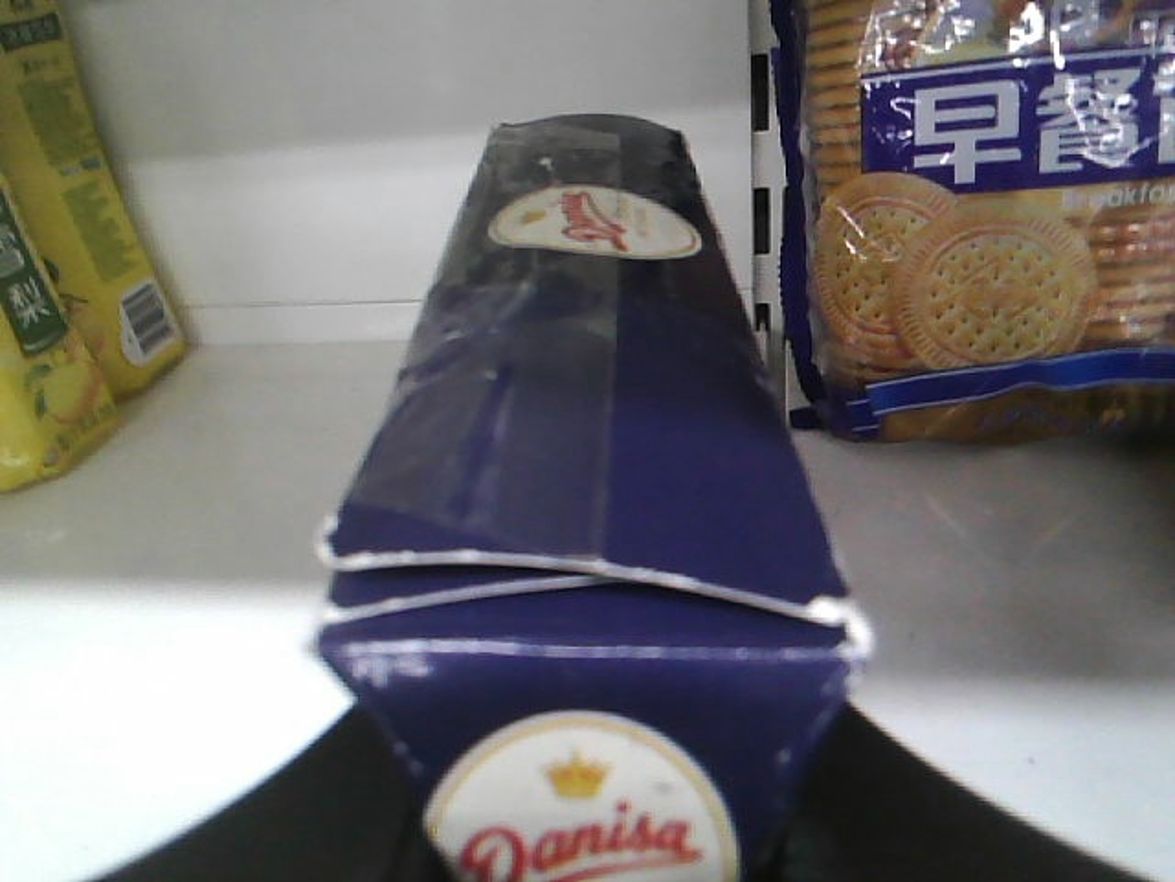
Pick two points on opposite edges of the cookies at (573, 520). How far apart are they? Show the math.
Real size: about 4.2 cm
Endpoints: (325, 615), (790, 438)
Size in the image = sqrt((790 - 325)^2 + (615 - 438)^2) = 498 px
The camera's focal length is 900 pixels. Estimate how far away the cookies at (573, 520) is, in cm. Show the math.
Depth = focal length * real size / size in the image = 900 * 4.2 / 498 = 7.6 cm
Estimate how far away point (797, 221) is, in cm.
29.2
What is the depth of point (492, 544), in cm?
6.6
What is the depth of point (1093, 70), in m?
0.23
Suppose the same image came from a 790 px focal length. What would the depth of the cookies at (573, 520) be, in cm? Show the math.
Depth = focal length * real size / size in the image = 790 * 4.2 / 498 = 6.7 cm
